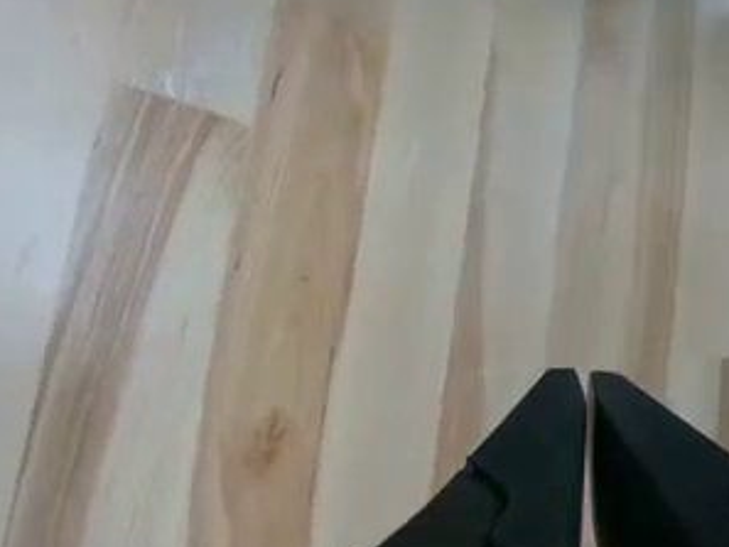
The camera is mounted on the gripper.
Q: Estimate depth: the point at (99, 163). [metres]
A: 0.242 m.
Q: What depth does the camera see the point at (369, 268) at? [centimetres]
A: 28.2 cm.
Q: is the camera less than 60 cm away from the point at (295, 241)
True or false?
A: True.
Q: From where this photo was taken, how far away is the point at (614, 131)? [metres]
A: 0.344 m.
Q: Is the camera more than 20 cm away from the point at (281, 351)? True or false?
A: True.
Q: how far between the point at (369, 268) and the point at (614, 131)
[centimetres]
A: 14.0 cm.
